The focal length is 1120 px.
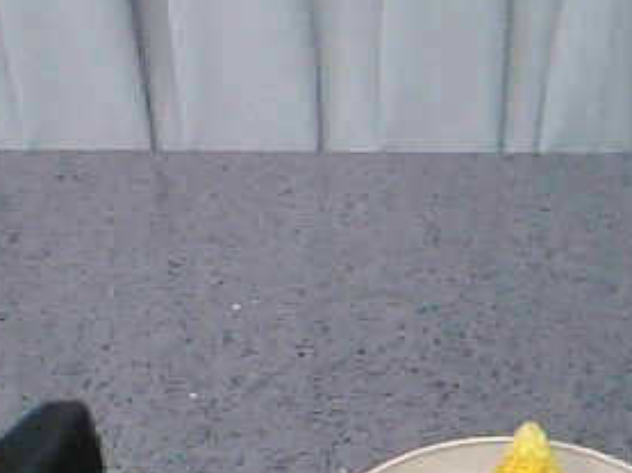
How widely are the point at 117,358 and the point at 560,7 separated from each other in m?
0.360

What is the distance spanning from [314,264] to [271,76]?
0.540 ft

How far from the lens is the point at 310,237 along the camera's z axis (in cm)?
69.8

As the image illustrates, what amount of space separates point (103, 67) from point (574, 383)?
0.391 metres

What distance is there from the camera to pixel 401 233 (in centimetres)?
69.5

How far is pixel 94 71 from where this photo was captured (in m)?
0.777

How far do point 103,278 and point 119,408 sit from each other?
0.382 ft

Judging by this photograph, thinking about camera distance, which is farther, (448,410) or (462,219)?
(462,219)

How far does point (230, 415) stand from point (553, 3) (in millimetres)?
355

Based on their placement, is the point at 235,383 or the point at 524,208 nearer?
the point at 235,383

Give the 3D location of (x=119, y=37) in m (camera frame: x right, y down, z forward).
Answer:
(-0.131, -0.133, 0.762)

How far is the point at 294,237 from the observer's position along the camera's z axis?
69.9 cm

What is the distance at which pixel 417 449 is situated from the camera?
1.789 feet

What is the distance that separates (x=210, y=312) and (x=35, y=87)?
24.0cm

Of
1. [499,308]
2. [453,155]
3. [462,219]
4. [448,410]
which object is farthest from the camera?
[453,155]

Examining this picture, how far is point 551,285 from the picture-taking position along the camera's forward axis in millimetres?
645

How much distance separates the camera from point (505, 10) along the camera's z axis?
2.421ft

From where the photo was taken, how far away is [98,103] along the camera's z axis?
0.793 metres

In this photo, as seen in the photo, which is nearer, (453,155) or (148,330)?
(148,330)

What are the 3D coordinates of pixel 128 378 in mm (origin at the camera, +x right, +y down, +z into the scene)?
(-97, 74, 599)

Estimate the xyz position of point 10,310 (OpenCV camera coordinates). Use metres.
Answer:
(-0.171, 0.041, 0.654)

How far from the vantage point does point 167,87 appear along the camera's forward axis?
0.792 metres

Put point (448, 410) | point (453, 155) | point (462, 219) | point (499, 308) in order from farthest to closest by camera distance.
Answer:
1. point (453, 155)
2. point (462, 219)
3. point (499, 308)
4. point (448, 410)
